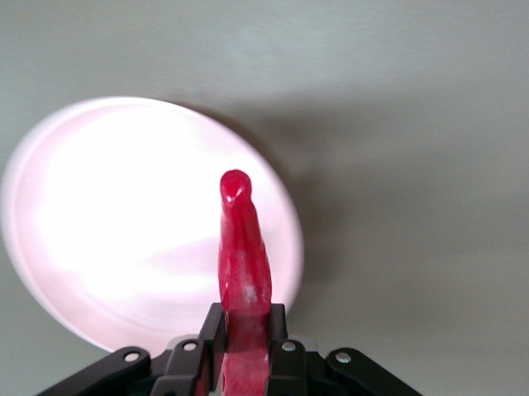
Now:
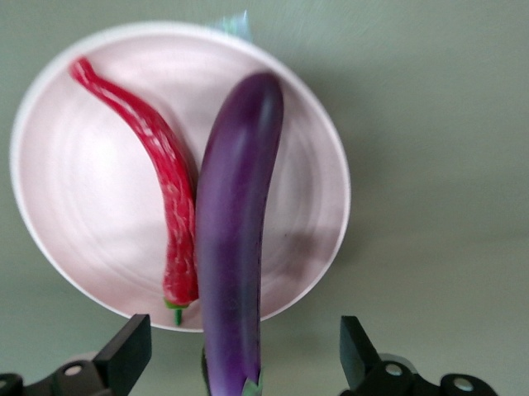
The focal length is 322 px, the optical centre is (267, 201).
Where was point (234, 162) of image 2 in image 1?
moved
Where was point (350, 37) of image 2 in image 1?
[296, 98]
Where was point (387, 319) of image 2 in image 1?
hidden
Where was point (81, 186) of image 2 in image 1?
[68, 228]
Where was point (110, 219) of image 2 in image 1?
[93, 257]
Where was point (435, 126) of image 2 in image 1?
[384, 174]
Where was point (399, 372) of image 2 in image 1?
on the gripper
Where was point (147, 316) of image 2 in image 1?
on the gripper
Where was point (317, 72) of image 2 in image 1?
[269, 128]
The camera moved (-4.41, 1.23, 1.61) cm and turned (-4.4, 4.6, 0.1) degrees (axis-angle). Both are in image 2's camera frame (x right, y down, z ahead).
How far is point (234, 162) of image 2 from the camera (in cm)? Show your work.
Same point in image 1: it moved, so can't triangulate
Depth ≈ 15.1 cm
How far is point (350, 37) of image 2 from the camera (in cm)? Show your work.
Same point in image 1: (296, 98)
Lens distortion: small
Corrected for the turn = (296, 98) rotated by (4.4, -4.6, -0.1) degrees = (270, 70)
Disparity in x = 270 - 350 = -80 px
Pixels from centre = 270 - 267 = 3 px
Depth = (focal length * move right - pixels from centre * move ahead) / disparity = (322 * (-4.41) - 3 * 1.61) / (-80) = (-1420.02 - 4.83) / (-80) = -1424.85 / (-80) = 17.8 cm
